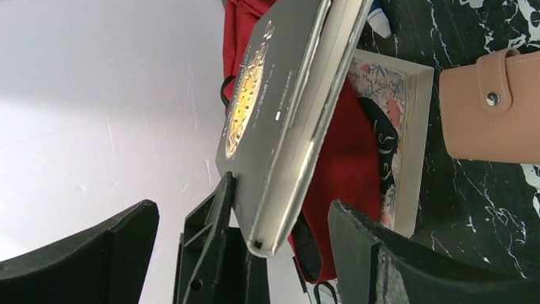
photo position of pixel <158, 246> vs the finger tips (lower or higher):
lower
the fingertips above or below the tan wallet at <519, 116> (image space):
below
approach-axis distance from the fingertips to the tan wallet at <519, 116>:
8.9 cm
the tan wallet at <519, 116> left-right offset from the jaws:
18.3 cm right
